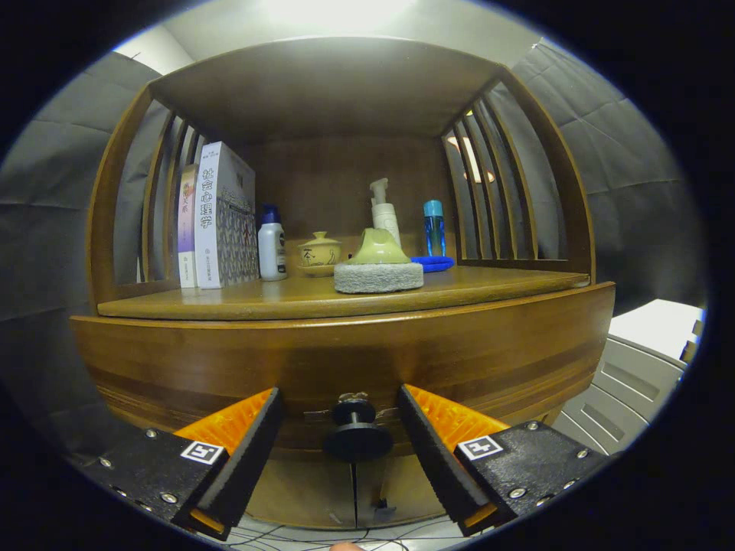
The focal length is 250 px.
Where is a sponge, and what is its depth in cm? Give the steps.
Pixel: (361, 278)
Endpoints: (334, 278), (423, 278)
Apparent size = 423 - 334 = 89 px
Real size ≈ 6.9 cm
Distance from the camera = focal length · real size / apparent size = 250 · 6.9 / 89 = 19.4 cm
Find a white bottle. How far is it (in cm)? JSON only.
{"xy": [269, 234], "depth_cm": 36.9}
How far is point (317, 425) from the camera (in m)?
0.15
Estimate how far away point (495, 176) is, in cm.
30.5
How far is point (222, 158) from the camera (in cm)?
29.7
